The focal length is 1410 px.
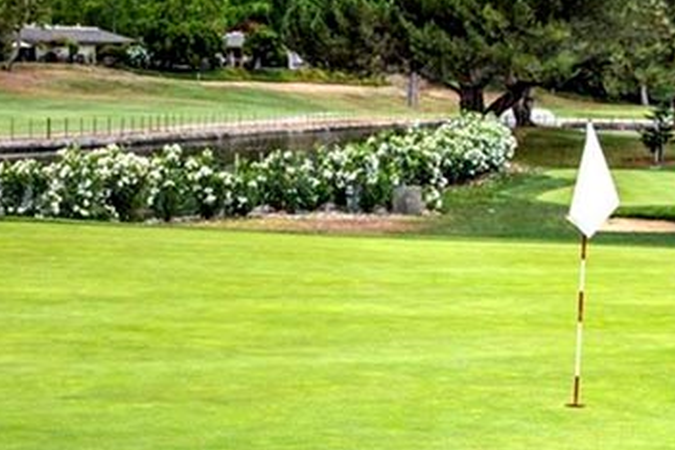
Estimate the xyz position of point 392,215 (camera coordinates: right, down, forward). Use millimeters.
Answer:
(1614, -284, 42264)

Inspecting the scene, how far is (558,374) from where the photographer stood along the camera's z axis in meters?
13.6

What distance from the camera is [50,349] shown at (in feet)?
47.2

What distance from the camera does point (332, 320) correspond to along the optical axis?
16977 millimetres

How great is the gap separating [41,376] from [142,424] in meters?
2.23

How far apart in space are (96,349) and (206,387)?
2.24m

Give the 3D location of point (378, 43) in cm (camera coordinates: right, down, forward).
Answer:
(219, -982, 7637)

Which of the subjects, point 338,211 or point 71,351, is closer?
point 71,351

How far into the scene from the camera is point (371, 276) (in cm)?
2144

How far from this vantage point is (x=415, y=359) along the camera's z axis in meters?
14.3

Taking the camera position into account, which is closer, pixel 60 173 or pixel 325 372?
pixel 325 372

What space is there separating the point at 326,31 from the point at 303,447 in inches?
2688

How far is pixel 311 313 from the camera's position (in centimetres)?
1754

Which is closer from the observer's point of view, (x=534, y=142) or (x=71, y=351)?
(x=71, y=351)

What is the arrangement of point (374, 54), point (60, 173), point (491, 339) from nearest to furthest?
point (491, 339), point (60, 173), point (374, 54)

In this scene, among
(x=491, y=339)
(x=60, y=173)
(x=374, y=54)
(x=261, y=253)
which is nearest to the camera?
(x=491, y=339)

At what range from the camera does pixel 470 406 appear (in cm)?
1211

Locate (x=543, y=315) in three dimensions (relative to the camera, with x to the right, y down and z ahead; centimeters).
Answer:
(255, 112, 1776)

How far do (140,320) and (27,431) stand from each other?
5.57 meters

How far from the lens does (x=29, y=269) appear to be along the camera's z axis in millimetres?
21375

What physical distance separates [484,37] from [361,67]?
1071cm

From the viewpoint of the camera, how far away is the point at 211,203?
39568 mm

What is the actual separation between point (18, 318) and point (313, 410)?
231 inches
